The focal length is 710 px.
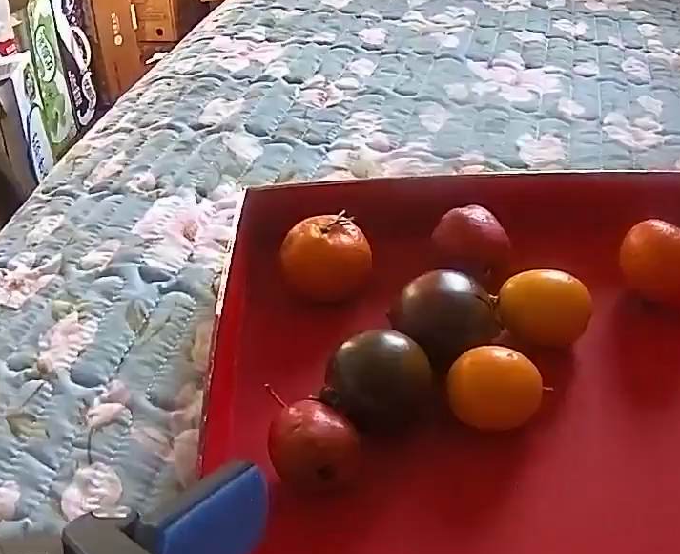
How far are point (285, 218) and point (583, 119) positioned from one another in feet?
0.698

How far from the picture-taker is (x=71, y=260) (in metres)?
0.347

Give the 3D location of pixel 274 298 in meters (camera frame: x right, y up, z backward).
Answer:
(-0.029, -0.009, -0.309)

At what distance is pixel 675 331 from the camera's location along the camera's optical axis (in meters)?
0.280

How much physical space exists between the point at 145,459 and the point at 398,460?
9.3 centimetres

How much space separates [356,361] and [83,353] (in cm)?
12.5

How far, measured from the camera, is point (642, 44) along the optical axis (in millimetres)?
513

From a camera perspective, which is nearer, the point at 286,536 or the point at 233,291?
the point at 286,536

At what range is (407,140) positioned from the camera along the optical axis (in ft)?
1.347

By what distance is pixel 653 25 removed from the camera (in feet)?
1.792

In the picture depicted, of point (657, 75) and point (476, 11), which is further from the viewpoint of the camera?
point (476, 11)

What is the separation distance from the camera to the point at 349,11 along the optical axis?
22.34 inches

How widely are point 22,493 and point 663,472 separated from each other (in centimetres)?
23.4

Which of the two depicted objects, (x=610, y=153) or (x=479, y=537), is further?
(x=610, y=153)

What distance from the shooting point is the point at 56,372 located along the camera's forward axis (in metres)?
0.282

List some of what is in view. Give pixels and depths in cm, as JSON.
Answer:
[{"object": "red tray", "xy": [591, 544], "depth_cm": 21.2}, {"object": "flowered quilt", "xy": [496, 67], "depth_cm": 48.1}]

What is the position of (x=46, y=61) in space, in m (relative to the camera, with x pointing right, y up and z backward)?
(-0.626, 0.437, -1.348)

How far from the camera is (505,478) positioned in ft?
0.772
